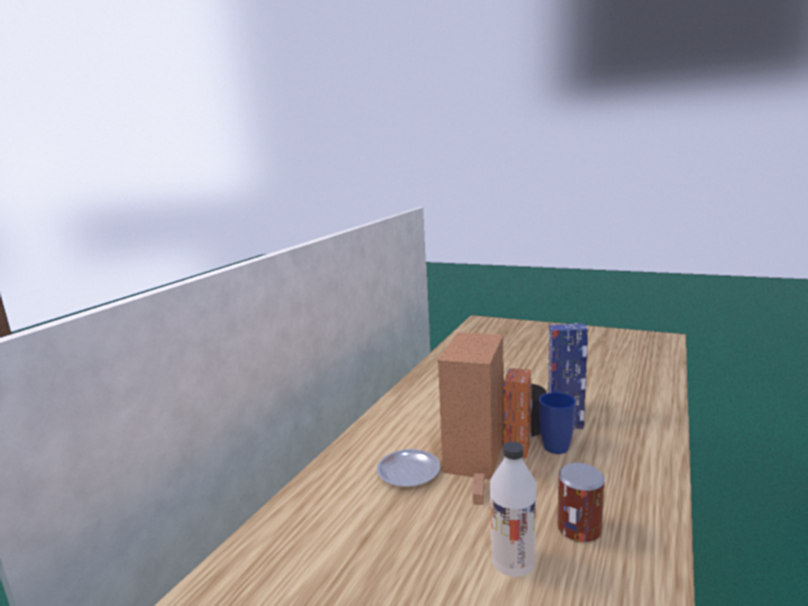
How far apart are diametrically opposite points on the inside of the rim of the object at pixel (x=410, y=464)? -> Approx. 121 millimetres
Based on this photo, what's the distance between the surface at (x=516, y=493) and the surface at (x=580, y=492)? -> Approx. 139 millimetres
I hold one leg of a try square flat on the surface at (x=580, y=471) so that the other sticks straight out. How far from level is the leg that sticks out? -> Approx. 90°
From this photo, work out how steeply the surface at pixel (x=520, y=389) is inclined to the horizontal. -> Approx. 90°
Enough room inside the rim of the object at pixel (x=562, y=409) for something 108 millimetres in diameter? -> No
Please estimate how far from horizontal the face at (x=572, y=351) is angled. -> Approx. 90°
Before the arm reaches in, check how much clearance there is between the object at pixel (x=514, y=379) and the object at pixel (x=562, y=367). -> Approx. 74 millimetres
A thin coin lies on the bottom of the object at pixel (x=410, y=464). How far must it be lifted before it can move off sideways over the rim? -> Approx. 13 millimetres
